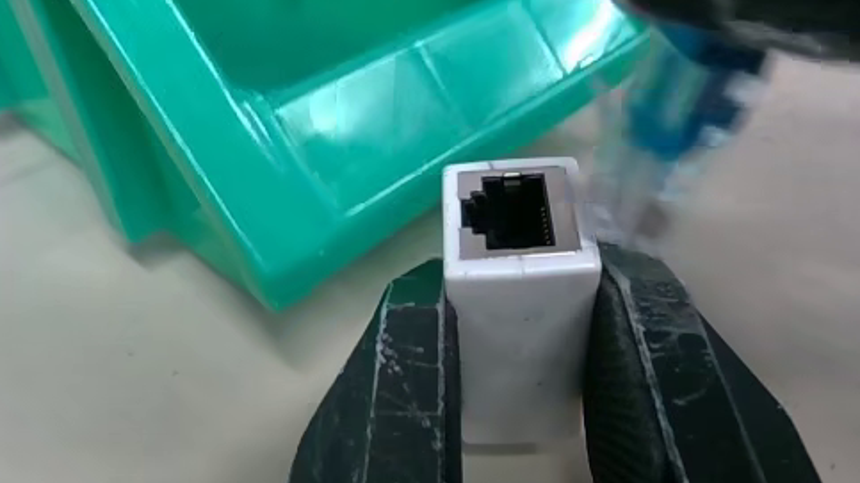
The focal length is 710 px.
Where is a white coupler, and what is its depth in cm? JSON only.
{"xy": [522, 282], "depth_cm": 8.1}
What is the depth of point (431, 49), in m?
0.108
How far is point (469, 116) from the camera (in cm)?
10.5
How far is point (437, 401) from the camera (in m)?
0.064
